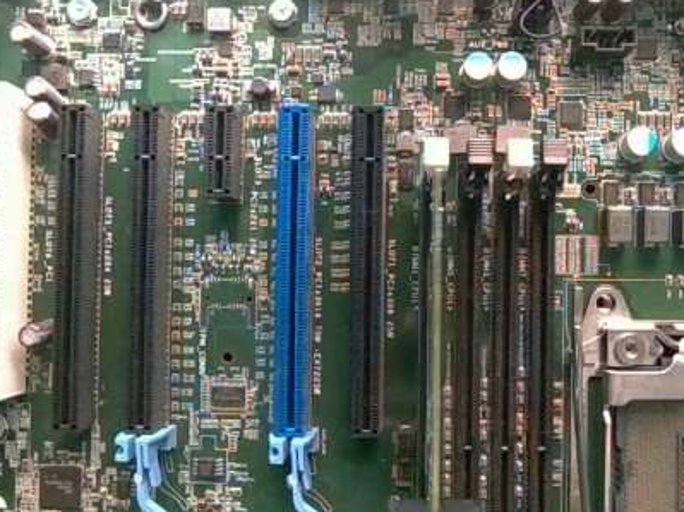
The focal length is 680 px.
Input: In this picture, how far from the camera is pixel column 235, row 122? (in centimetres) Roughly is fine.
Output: 19 centimetres
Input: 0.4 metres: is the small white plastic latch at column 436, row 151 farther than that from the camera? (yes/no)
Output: No
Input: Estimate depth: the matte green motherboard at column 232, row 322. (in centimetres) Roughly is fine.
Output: 20 centimetres
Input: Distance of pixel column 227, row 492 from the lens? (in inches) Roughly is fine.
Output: 8 inches
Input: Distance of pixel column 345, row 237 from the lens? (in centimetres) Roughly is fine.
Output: 20 centimetres
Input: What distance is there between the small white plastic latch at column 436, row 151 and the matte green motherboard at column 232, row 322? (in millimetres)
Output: 76 millimetres
